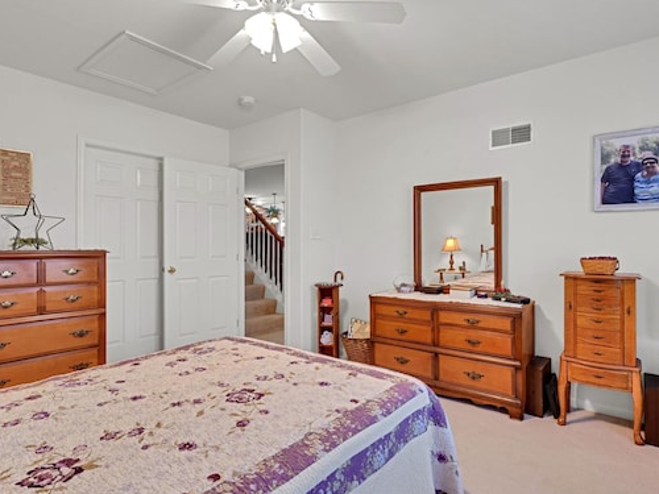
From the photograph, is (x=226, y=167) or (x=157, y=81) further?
(x=226, y=167)

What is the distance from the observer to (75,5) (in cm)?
224

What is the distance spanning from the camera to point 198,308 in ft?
13.6

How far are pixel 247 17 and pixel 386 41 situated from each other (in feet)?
2.92

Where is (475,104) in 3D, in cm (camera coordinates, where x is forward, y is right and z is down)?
(329, 124, -121)

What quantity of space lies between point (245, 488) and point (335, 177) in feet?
11.9

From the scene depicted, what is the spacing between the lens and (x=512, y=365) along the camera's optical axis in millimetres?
2717

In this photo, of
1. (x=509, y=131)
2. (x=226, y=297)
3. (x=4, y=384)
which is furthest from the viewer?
(x=226, y=297)

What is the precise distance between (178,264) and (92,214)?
87 centimetres

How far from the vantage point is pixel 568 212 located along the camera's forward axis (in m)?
2.87

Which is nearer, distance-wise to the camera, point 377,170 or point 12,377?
point 12,377

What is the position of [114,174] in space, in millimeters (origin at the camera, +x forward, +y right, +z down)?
(3727, -2013, -681)

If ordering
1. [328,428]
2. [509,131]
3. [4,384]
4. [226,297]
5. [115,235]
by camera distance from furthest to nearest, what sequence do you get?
[226,297]
[115,235]
[509,131]
[4,384]
[328,428]

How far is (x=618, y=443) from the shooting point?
7.71 feet

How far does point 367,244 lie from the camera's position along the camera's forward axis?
404 cm

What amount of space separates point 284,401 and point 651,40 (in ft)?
10.5

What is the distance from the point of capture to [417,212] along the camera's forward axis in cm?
361

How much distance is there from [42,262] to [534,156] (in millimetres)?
3665

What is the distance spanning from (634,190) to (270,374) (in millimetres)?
2669

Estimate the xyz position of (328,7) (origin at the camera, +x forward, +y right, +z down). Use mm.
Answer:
(1751, -1, -1079)

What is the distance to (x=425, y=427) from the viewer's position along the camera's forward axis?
1.51 meters

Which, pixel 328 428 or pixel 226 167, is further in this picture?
pixel 226 167

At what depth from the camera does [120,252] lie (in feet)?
12.4
